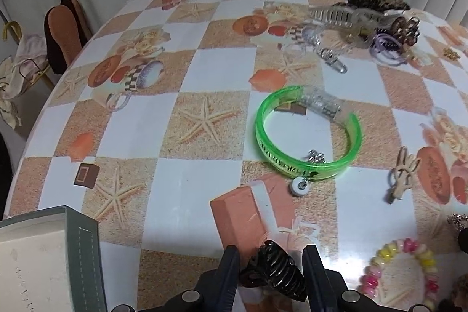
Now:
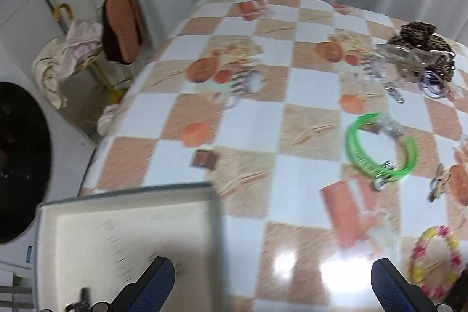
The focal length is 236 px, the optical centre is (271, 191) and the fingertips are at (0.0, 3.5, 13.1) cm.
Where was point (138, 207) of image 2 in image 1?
[28, 235]
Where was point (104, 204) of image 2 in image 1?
[6, 233]
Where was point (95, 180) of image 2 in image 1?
[8, 207]
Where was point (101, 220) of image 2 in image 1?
[9, 249]
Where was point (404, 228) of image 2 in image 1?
[343, 249]
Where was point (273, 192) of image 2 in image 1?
[151, 210]
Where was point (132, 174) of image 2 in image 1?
[31, 198]
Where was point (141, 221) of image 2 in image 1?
[33, 250]
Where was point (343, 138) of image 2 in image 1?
[249, 126]
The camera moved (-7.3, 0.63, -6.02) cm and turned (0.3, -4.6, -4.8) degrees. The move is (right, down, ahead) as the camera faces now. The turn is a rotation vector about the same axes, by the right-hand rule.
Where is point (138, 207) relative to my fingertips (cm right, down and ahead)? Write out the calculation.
Same point in image 1: (28, 235)
Lens distortion: too large to triangulate
Depth by eye ≈ 19.4 cm
Right of the camera ≈ -12.3 cm
Down from the camera ≈ 1.5 cm
Offset = (right, down, depth) − fingertips = (-12.3, 1.5, 19.4) − (0.0, 3.5, 13.1) = (-12.3, -2.0, 6.3) cm
Between the fingers? no
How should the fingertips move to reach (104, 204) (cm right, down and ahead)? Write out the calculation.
Same point in image 1: (6, 233)
Lens distortion: too large to triangulate
Depth by eye ≈ 18.1 cm
Right of the camera ≈ -15.7 cm
Down from the camera ≈ 1.2 cm
Offset = (right, down, depth) − fingertips = (-15.7, 1.2, 18.1) − (0.0, 3.5, 13.1) = (-15.7, -2.3, 5.0) cm
Between the fingers? no
